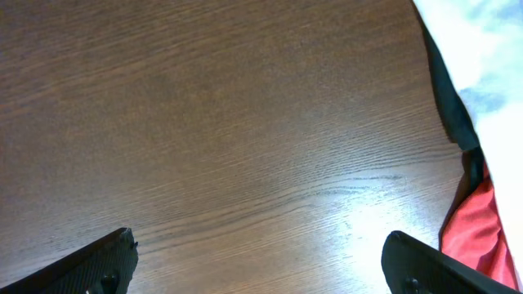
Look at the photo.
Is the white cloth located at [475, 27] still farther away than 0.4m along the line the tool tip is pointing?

no

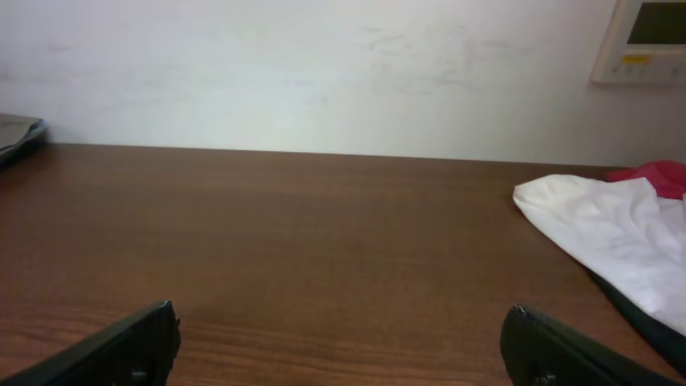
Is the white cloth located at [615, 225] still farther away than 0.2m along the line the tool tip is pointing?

yes

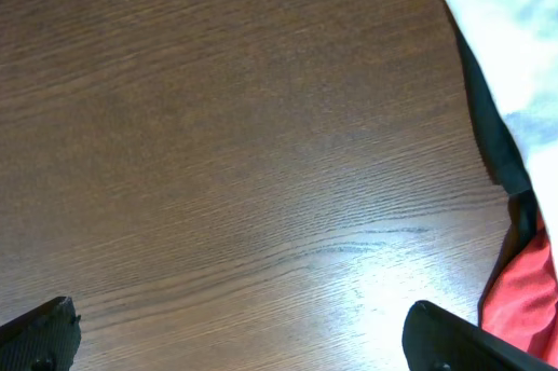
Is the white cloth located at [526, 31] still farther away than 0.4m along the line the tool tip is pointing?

no

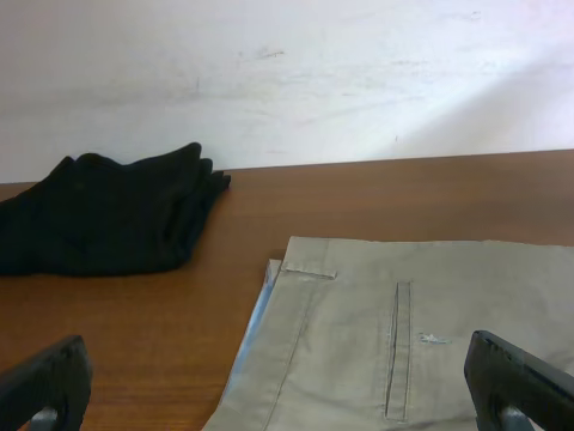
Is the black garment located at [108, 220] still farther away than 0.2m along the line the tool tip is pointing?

yes

